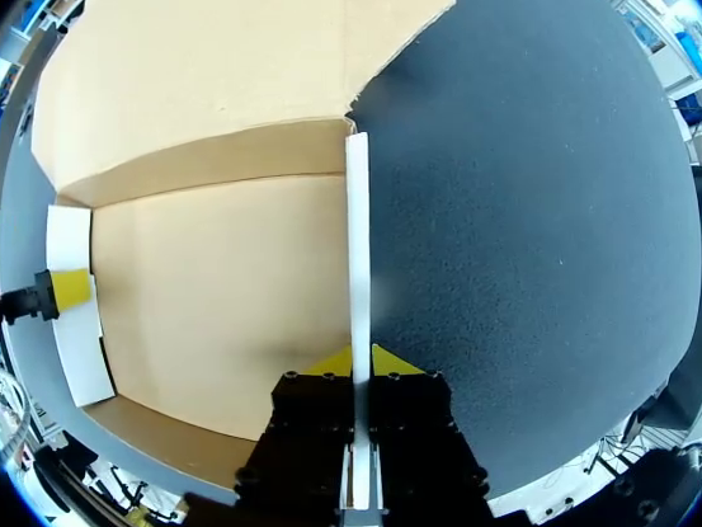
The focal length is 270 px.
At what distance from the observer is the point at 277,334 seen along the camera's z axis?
115mm

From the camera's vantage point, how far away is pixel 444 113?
10.7 centimetres

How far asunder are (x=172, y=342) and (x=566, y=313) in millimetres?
214

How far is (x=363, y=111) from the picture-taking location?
0.108 metres

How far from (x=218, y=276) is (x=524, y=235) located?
146mm

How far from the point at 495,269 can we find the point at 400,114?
8.4 cm

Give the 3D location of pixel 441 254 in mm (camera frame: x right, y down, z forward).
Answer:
(38, -4, 109)

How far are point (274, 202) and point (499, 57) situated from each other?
0.152 metres

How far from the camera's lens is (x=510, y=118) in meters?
0.105

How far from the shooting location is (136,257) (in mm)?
118

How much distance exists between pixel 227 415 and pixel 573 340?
0.197m

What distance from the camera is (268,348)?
0.115 metres

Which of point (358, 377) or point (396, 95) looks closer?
point (358, 377)

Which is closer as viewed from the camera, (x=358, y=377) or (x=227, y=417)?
(x=358, y=377)

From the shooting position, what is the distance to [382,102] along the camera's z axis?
0.108 metres

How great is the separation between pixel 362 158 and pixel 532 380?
0.138 metres

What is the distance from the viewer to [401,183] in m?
0.109

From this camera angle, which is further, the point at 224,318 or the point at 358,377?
the point at 224,318

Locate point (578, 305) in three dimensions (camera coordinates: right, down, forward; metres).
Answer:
(0.125, 0.025, 0.107)

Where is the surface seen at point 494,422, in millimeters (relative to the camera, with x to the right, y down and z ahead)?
(77, 88, 111)

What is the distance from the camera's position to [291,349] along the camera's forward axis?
0.115 metres
